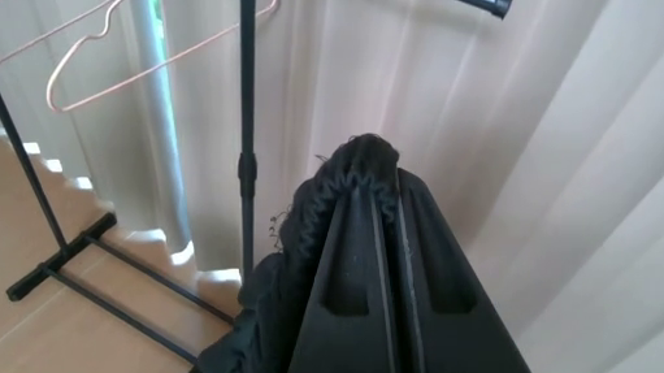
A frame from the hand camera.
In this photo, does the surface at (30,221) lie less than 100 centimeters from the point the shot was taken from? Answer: no
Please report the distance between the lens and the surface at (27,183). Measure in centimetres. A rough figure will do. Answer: 169 centimeters
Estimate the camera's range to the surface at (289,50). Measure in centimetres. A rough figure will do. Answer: 84 centimeters
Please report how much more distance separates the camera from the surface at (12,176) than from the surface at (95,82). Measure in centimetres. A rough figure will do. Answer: 56 centimeters
